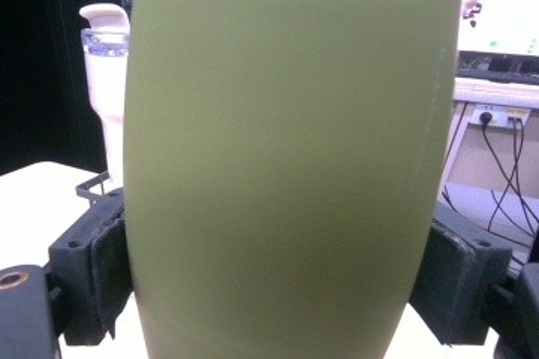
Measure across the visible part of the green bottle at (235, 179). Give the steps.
Real size ≈ 5.8 cm
Opposite edges: (125, 179), (439, 179)
Apparent size = 439 - 125 = 314 px
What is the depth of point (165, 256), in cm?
6.4
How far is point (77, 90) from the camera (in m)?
1.464
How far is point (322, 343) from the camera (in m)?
0.064
